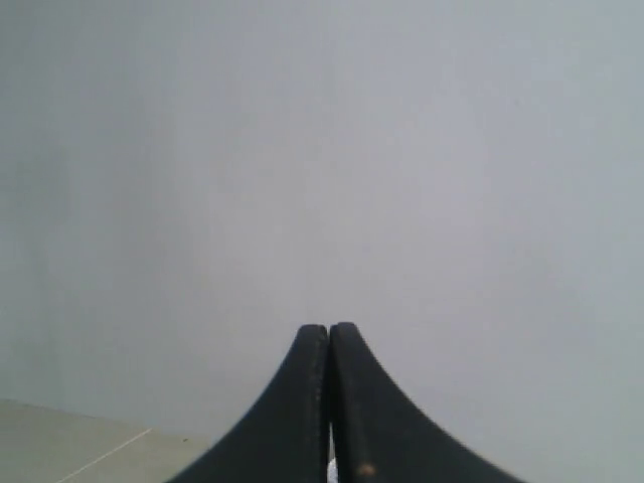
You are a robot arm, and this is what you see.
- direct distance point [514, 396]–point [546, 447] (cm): 7.3
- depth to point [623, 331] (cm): 58.6
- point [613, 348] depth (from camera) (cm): 59.4
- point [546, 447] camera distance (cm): 64.6
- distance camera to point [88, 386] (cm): 98.0
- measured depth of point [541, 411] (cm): 64.2
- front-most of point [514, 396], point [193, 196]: point [514, 396]
